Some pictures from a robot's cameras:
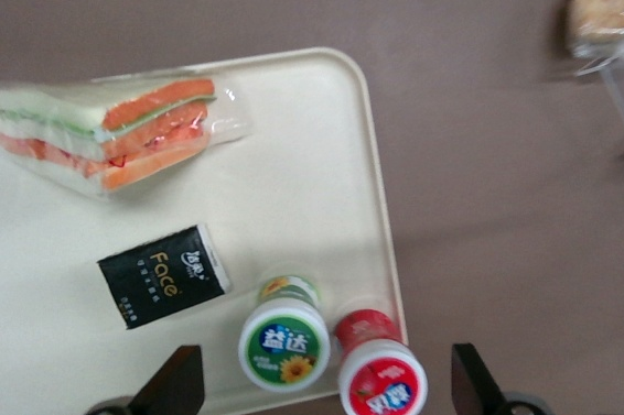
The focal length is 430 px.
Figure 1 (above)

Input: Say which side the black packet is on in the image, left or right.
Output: Left
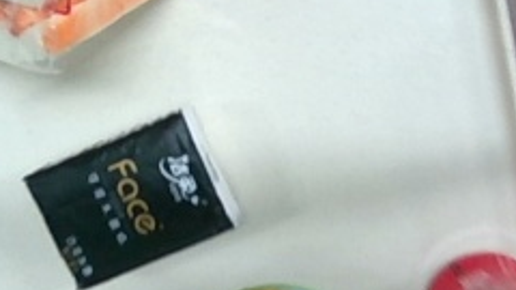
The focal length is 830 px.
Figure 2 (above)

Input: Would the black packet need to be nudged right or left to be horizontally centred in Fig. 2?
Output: Right
